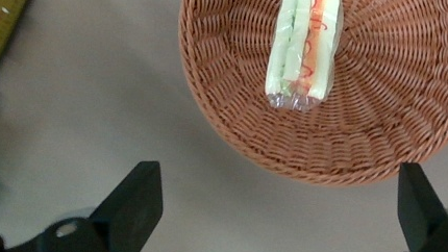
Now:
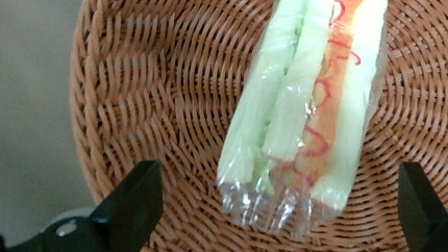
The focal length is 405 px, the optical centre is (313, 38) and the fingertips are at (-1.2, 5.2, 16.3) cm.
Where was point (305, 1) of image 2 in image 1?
[295, 0]
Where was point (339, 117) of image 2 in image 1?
[317, 57]
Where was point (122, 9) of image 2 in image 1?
[200, 16]
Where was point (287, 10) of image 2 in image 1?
[286, 7]
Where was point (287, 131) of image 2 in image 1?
[292, 68]
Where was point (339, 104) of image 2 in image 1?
[316, 52]
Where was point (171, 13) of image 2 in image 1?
[225, 10]
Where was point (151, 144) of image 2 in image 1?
[230, 87]
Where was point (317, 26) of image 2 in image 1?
[302, 13]
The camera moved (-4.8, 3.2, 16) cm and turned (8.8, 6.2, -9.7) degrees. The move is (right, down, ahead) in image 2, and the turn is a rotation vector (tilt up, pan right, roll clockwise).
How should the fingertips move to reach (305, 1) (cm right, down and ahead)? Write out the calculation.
In image 1: (295, 0)
Lens distortion: small
Corrected for the turn = (295, 0) rotated by (-8.8, -6.2, 9.7) degrees = (252, 56)
Parallax in y = 56 - 1 = 55 px
Pixels from centre = 56 - 38 = 18 px
Depth = (focal length * move down - pixels from centre * move ahead) / parallax = (405 * 3.2 - 18 * 16) / 55 = (1296 - 288) / 55 = 1008 / 55 = 18.3 cm
Right of the camera = (x - centre x) * depth / focal length = (305 - 313) * 18.3 / 405 = -0.4 cm
Down from the camera = (y - centre y) * depth / focal length = (1 - 38) * 18.3 / 405 = -1.7 cm
Offset = (right, down, depth) - fingertips = (-0.4, -1.7, 18.3) - (-1.2, 5.2, 16.3) = (0.8, -6.9, 2.0) cm
Would closing now pinch that exact spot? no
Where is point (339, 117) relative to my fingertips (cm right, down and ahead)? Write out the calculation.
In image 1: (317, 57)
Lens distortion: small
Corrected for the turn = (317, 57) rotated by (-8.8, -6.2, 9.7) degrees = (264, 117)
Parallax in x = 264 - 339 = -75 px
Pixels from centre = 264 - 313 = -49 px
Depth = (focal length * move right - pixels from centre * move ahead) / parallax = (405 * (-4.8) - (-49) * 16) / (-75) = (-1944 - (-784)) / (-75) = -1160 / (-75) = 15.5 cm
Right of the camera = (x - centre x) * depth / focal length = (339 - 313) * 15.5 / 405 = 1.0 cm
Down from the camera = (y - centre y) * depth / focal length = (117 - 38) * 15.5 / 405 = 3.0 cm
Offset = (right, down, depth) - fingertips = (1.0, 3.0, 15.5) - (-1.2, 5.2, 16.3) = (2.2, -2.2, -0.8) cm
Would closing now pinch that exact spot? no
